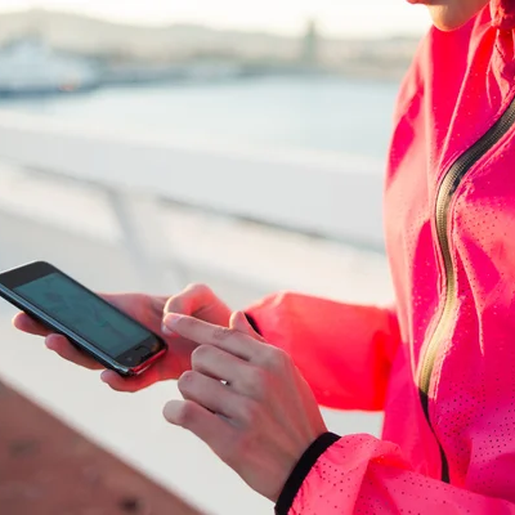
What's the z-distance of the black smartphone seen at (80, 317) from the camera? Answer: about 25.8 inches
